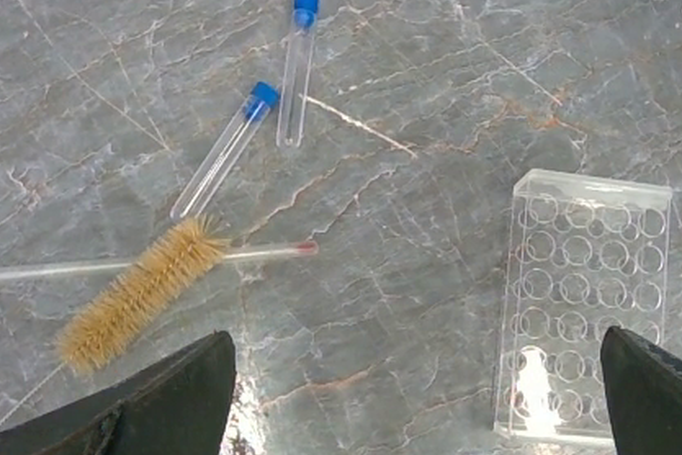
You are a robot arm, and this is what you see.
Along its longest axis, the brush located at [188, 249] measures 3 inches.
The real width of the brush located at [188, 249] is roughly 1 inch.
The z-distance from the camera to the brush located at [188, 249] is 12 inches.
